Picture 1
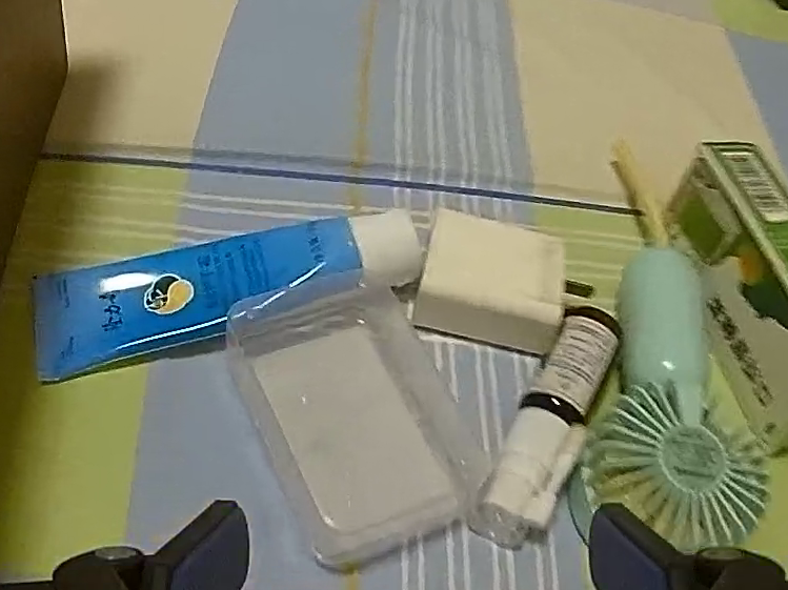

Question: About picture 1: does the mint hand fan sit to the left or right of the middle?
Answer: right

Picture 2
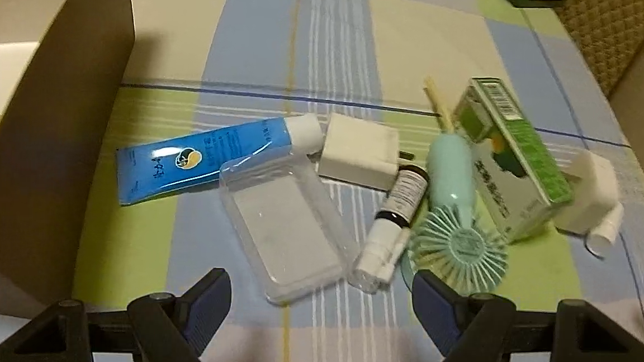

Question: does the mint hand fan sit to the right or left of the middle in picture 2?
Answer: right

